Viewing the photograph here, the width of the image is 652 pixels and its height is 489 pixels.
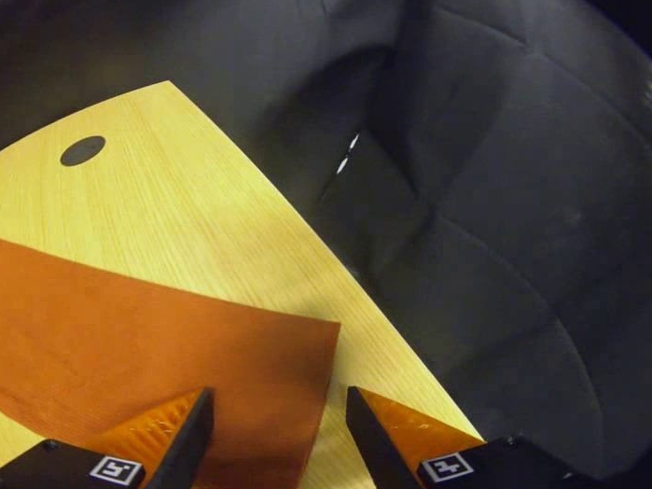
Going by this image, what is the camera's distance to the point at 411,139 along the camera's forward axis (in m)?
0.56

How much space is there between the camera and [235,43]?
35.7 cm

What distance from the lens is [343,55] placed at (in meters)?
0.47

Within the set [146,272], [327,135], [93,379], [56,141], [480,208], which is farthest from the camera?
[327,135]

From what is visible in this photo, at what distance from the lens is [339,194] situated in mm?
843

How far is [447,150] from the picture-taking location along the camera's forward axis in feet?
1.64

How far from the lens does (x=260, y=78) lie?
0.45 metres

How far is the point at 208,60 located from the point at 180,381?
483mm

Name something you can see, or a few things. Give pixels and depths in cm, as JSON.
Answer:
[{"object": "table", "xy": [168, 192], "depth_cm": 19.7}]

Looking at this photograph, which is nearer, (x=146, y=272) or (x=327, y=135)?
(x=146, y=272)

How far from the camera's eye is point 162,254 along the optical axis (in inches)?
6.54

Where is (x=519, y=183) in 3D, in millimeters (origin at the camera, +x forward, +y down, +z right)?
(406, -116, 318)

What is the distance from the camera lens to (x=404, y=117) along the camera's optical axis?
55.1 cm

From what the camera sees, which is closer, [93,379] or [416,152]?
[93,379]

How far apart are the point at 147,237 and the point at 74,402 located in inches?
5.06

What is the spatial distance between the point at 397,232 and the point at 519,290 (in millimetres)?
321

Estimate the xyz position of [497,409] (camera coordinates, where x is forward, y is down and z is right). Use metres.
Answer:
(0.511, 0.411, 0.420)

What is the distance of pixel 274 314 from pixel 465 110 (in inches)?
19.50
